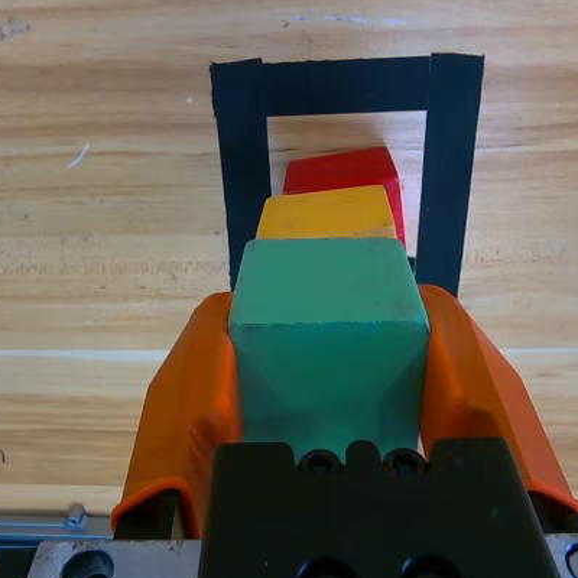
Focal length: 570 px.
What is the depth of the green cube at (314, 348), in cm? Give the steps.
Physical size ≈ 3.8 cm
Edges: (234, 348), (425, 348)
Apparent size = 425 - 234 = 191 px
Distance = focal length * physical size / apparent size = 570 * 3.8 / 191 = 11.3 cm
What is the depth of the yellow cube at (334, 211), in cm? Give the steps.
Physical size ≈ 4.0 cm
Edges: (261, 213), (391, 211)
Apparent size = sqrt((391 - 261)^2 + (213 - 211)^2) = 130 px
Distance = focal length * physical size / apparent size = 570 * 4.0 / 130 = 17.5 cm
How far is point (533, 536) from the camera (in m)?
0.07
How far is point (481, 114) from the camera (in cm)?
21.9
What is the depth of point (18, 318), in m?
0.27
